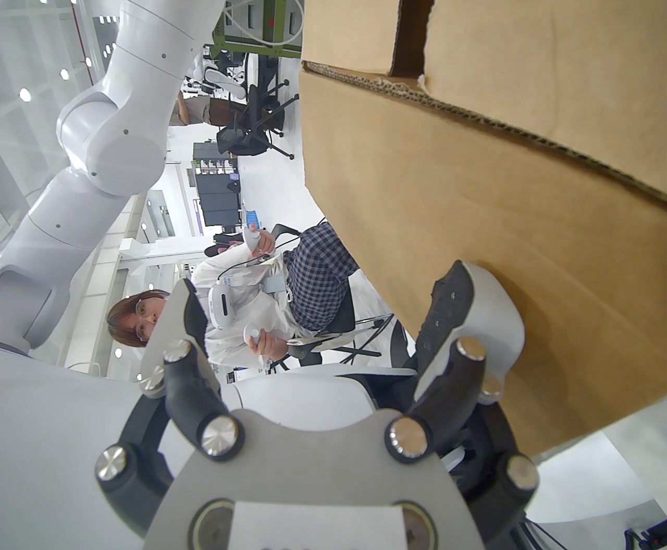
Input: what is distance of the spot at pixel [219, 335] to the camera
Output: 2.9 feet
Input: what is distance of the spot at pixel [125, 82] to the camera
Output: 0.8 feet
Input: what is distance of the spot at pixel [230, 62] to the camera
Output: 7.9 feet
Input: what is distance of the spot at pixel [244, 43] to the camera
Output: 4.4 feet
